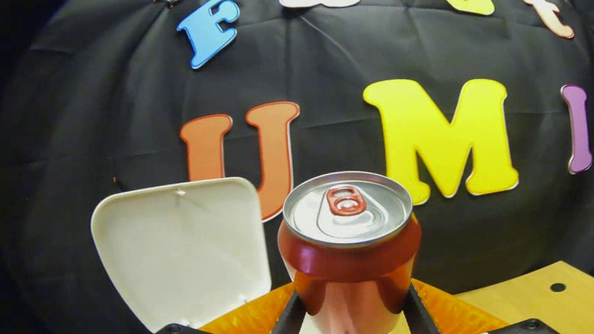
> which of the pop can near (349, 256) and point (422, 240) does the camera see from farther away
Point (422, 240)
> Measure how far point (410, 21) and the pop can near (349, 256) are from each other. Spell it out.
Six hundred fifty-one millimetres
> Please tell me the depth of point (388, 207) as seen from the camera. Spell it out.
Eighty-five millimetres
> What's the camera depth reading for point (354, 53)? Spell it out.
Four hundred eighty-seven millimetres
> Compute the depth of point (388, 11) in camera coordinates. Spell it out.
Four hundred seventy-five millimetres
> Estimate, in the real 3D scene, the distance from point (422, 240) to point (388, 207). Spell it out.
Four hundred fifty-four millimetres
> How far away from the viewer does point (555, 133) sit? Spell it out.
Three hundred forty millimetres
